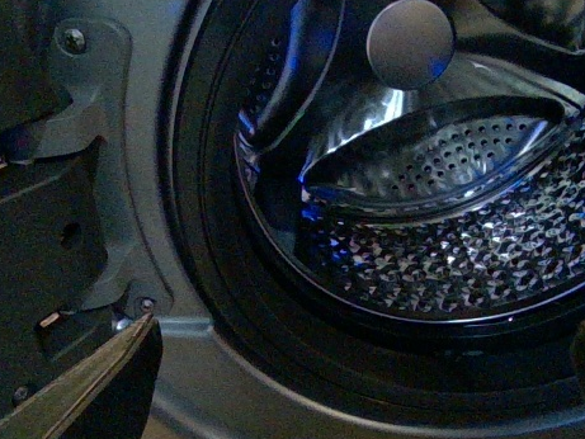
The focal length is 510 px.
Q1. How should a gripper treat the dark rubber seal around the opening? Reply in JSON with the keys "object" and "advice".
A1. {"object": "dark rubber door seal", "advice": "Avoid snagging or pulling on it, and keep hard edges from scraping it."}

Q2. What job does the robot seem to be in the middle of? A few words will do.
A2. Possibly reaching into or checking a washing machine

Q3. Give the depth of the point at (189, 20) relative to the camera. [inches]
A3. 8.7 inches

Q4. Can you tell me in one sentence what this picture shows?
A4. It is a dim close-up of the open front of a front-loading washing machine, looking past a dark rubber seal into a shiny, perforated metal interior that looks empty.

